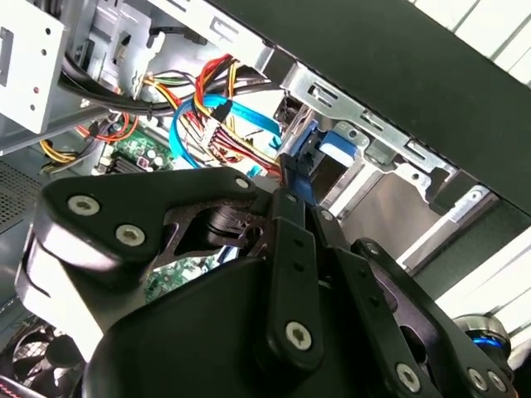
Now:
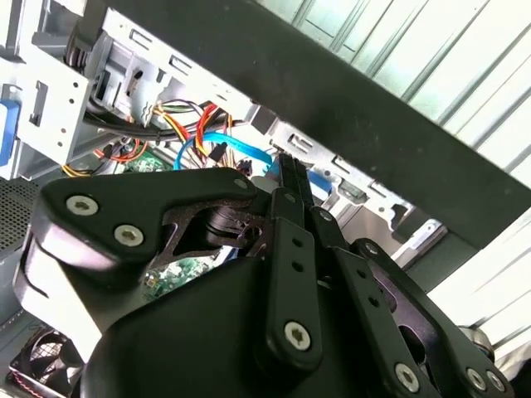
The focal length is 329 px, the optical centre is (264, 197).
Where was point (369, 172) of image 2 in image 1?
[407, 127]
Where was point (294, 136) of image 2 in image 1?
[316, 86]
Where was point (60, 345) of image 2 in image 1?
[46, 344]
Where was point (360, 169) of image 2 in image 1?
[395, 125]
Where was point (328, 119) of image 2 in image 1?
[359, 61]
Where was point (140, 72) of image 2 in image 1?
[128, 37]
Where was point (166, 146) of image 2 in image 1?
[159, 124]
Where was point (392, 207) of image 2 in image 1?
[431, 172]
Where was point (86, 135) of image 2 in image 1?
[67, 106]
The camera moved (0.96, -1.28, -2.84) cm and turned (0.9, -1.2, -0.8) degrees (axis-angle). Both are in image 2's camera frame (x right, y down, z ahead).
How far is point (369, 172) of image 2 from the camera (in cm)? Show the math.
In image 1: (407, 127)
Lens distortion: small
Corrected for the turn = (407, 127) rotated by (-0.9, 1.2, 0.8) degrees = (416, 134)
Shift in x = 416 − 369 = 47 px
Pixels from centre = 416 − 264 = 152 px
Depth = (focal length × move right − pixels from centre × move ahead) / shift = (329 × 0.96 − 152 × (-2.84)) / 47 = (315.84 − (-431.68)) / 47 = 747.52 / 47 = 15.9 cm
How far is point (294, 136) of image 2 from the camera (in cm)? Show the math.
In image 1: (316, 86)
Lens distortion: small
Corrected for the turn = (316, 86) rotated by (-0.9, 1.2, 0.8) degrees = (324, 92)
Shift in y = 92 − 136 = -44 px
Pixels from centre = 92 − 197 = -105 px
Depth = (focal length × move down − pixels from centre × move ahead) / shift = (329 × (-1.28) − (-105) × (-2.84)) / (-44) = (-421.12 − 298.2) / (-44) = -719.32 / (-44) = 16.3 cm
